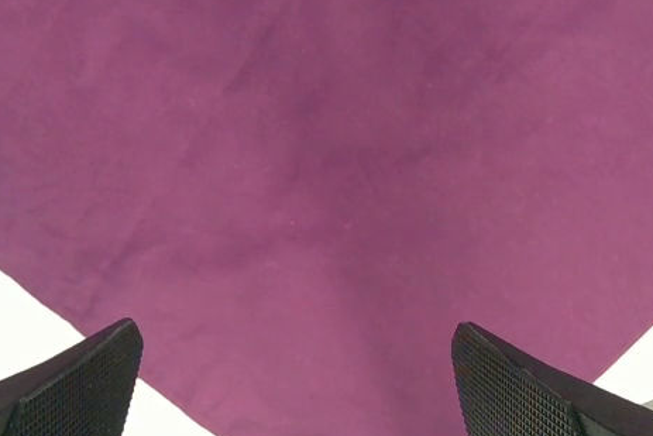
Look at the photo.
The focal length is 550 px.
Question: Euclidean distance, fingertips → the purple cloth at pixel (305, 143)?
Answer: It measures 21.2 centimetres.

